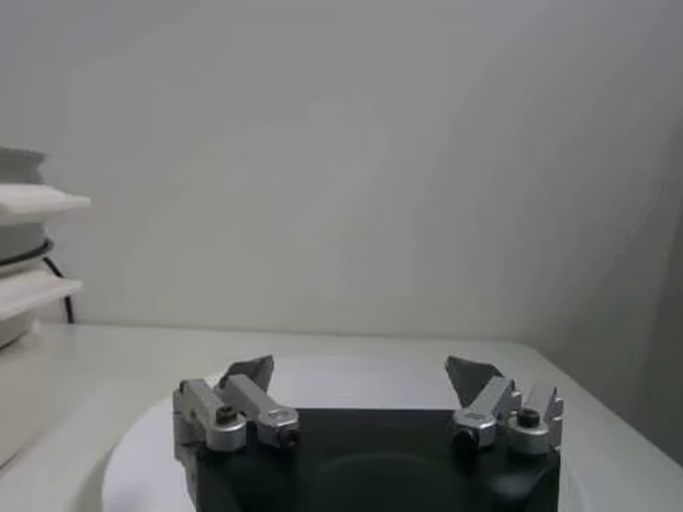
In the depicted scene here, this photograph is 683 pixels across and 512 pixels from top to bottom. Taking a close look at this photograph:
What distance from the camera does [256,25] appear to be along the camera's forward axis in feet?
1.811

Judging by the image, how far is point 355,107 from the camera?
573 millimetres

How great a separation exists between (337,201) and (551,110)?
29.9cm

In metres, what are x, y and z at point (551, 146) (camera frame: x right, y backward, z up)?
(0.274, -0.594, 0.142)

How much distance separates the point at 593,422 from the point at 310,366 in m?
0.284

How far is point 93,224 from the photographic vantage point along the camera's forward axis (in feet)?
1.929

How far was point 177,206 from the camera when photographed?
0.588 meters

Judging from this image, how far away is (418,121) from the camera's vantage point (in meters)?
0.580

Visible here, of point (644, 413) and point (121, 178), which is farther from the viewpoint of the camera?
point (644, 413)

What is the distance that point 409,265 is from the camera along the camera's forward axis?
616mm

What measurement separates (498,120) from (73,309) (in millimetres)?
613

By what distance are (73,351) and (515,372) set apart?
51.7cm

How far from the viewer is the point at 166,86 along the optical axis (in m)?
0.565

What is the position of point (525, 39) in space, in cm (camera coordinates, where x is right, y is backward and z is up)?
(22.9, -56.5, 26.9)

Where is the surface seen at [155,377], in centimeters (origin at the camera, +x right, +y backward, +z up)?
(-19.2, -46.6, -12.5)

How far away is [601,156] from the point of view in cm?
59.9

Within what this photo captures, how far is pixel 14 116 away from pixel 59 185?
0.100 meters

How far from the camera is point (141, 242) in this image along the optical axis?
59.4cm

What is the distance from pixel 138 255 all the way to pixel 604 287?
2.097 feet

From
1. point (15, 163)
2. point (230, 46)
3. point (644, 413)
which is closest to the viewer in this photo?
point (15, 163)

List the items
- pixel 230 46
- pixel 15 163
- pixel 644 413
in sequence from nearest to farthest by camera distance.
pixel 15 163, pixel 230 46, pixel 644 413

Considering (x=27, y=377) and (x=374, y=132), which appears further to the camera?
(x=374, y=132)

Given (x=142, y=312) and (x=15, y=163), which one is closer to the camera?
(x=15, y=163)
